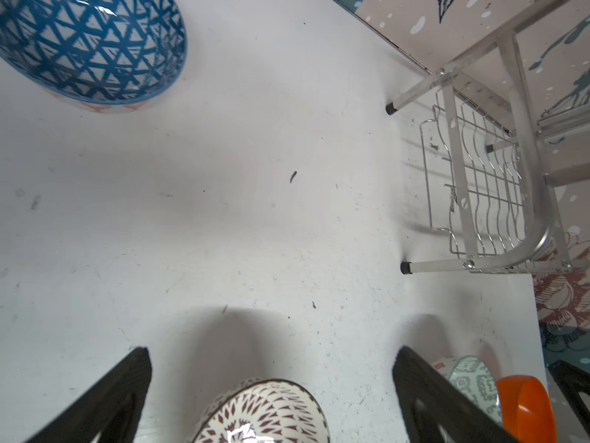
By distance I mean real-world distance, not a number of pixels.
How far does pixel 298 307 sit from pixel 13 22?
0.976ft

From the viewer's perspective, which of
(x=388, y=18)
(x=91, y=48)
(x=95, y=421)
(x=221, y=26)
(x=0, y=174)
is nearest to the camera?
(x=95, y=421)

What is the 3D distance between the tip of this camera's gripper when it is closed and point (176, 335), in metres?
0.137

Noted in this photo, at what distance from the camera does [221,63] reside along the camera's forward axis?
0.827 ft

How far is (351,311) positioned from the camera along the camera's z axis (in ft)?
0.978

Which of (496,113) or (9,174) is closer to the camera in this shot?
(9,174)

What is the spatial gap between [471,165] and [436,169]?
13.0 centimetres

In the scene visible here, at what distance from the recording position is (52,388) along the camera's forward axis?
14.9cm

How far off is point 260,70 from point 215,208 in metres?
0.163

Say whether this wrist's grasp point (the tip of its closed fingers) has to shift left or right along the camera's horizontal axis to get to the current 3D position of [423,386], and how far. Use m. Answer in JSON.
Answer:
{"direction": "right", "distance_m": 0.049}

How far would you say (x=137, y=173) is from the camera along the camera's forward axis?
7.66 inches

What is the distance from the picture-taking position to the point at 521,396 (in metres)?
0.399

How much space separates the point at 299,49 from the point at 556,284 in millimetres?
723

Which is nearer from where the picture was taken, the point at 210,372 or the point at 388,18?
the point at 210,372

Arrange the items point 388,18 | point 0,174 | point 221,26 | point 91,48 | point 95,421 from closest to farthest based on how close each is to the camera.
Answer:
point 95,421
point 0,174
point 91,48
point 221,26
point 388,18

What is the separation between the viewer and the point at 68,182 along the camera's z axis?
16.8 cm

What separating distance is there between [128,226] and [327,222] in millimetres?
204

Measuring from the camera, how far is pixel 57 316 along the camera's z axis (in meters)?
0.155

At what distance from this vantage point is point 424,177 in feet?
1.396

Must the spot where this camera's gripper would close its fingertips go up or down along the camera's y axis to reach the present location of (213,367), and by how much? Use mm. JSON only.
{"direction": "down", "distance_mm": 66}

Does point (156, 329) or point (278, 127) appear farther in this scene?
point (278, 127)

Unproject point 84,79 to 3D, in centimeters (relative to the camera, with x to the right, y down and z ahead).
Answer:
(-16.2, -10.2, 17.4)

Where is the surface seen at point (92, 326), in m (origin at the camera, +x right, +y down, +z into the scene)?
(-0.145, 0.070, 0.165)

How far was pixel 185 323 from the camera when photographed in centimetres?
19.9

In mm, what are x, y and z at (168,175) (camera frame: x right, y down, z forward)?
(-112, -38, 208)

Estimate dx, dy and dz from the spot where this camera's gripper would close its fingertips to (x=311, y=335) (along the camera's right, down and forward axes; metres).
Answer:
(0.026, 0.061, 0.169)

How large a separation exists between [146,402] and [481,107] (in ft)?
2.671
